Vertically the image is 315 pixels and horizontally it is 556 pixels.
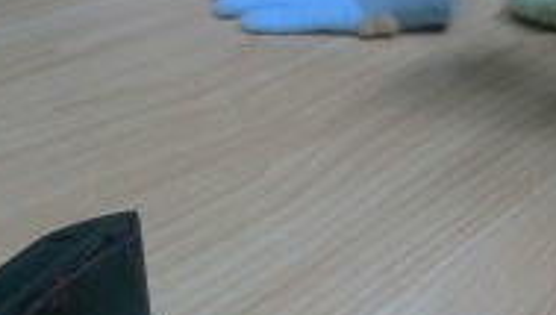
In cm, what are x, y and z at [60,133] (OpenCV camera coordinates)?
(-8.2, -0.8, 26.6)

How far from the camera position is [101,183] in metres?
0.233

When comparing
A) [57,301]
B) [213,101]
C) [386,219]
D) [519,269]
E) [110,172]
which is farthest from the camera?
[213,101]

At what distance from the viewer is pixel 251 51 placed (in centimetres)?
31.9

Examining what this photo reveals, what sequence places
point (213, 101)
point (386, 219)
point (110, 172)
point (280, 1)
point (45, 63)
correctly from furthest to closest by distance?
1. point (280, 1)
2. point (45, 63)
3. point (213, 101)
4. point (110, 172)
5. point (386, 219)

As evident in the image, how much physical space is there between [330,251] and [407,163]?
0.054 m

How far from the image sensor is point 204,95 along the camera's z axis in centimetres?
28.4

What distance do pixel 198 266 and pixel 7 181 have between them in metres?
0.087

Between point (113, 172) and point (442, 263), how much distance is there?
0.122 m

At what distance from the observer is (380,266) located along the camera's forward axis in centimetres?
18.3

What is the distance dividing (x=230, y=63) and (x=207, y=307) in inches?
6.16

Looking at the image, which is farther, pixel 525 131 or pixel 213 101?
pixel 213 101

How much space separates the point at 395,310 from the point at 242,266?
0.156ft

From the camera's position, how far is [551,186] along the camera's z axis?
0.684ft

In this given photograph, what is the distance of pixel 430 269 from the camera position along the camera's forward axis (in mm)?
180

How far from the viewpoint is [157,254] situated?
198 mm

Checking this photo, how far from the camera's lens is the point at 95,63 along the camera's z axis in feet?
1.045

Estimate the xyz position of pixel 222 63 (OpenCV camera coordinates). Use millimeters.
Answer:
(-24, -43, 310)

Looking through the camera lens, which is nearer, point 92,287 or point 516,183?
point 92,287

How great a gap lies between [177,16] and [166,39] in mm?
30

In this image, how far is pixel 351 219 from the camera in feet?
0.667

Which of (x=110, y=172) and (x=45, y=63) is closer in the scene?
(x=110, y=172)

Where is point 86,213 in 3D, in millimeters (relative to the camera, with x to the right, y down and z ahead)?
(-60, 19, 220)
